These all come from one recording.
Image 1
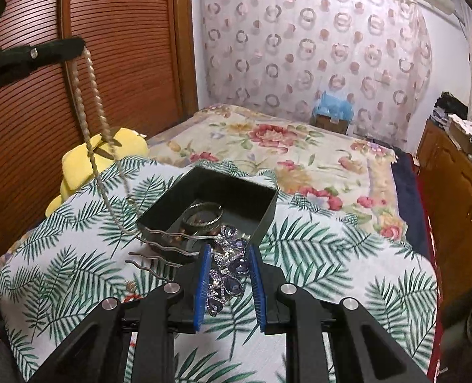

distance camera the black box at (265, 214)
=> approx. 9.0 inches
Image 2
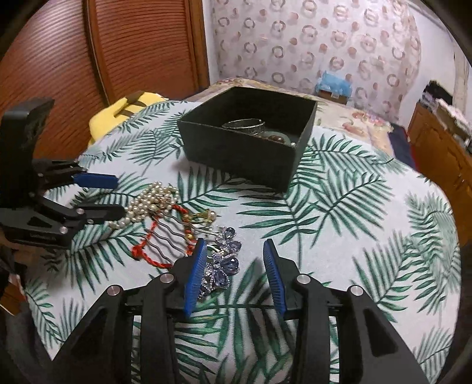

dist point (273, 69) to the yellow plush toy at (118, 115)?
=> approx. 69.7 inches
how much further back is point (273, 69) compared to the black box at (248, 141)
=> approx. 56.9 inches
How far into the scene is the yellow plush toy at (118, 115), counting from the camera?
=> approx. 21.1 inches
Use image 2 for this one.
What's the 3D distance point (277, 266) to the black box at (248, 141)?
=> approx. 4.1 inches
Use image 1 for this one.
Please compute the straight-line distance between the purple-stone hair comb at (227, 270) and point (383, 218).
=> approx. 30.3 inches
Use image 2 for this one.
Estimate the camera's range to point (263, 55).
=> approx. 60.0 inches
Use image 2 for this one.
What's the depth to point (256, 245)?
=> approx. 5.7 inches
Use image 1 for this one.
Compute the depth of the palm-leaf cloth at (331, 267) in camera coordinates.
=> approx. 8.9 inches
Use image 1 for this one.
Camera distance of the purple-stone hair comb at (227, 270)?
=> approx. 4.6 inches
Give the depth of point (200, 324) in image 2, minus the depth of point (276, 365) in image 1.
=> -1.4 inches
